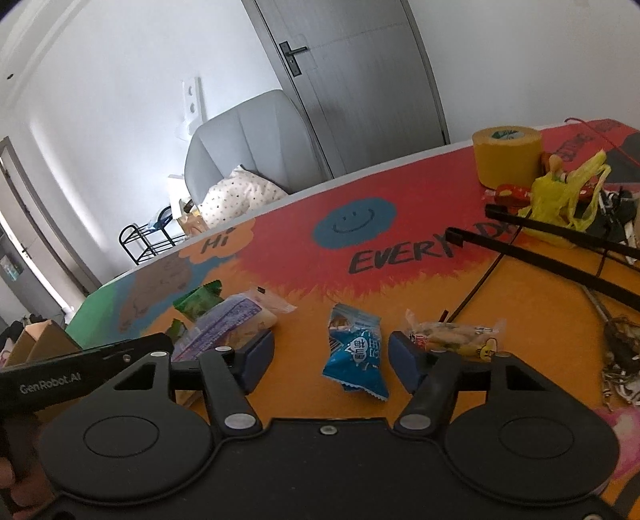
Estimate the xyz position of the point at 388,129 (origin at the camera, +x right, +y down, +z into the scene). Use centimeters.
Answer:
(36.4, -83.0, 168.7)

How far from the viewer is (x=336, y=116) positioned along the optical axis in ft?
5.405

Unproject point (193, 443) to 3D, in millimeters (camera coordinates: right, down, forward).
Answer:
(-26, 35, 46)

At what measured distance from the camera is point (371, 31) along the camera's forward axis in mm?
1306

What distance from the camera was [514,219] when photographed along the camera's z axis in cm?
20.6

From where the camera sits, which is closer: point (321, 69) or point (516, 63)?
point (516, 63)

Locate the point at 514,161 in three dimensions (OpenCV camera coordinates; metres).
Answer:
(0.178, -0.098, 0.234)

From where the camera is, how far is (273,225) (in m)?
0.390

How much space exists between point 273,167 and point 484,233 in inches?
32.62

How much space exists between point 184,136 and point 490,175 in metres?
1.857

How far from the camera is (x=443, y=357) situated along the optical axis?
3.51 inches

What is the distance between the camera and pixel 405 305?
0.209 metres

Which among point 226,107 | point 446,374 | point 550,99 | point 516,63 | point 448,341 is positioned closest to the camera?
point 446,374

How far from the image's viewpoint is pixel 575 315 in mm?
141

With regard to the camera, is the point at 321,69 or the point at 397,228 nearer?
the point at 397,228

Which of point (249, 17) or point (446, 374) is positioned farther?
point (249, 17)

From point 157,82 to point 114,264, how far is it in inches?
71.15

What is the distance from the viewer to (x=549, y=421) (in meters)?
0.046

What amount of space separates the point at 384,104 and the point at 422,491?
187.1cm

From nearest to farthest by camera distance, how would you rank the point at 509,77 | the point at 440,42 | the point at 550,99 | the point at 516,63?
the point at 550,99 < the point at 516,63 < the point at 509,77 < the point at 440,42

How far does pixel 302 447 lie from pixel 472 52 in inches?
51.48

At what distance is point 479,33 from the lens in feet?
2.336

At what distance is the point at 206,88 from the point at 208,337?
1850 millimetres
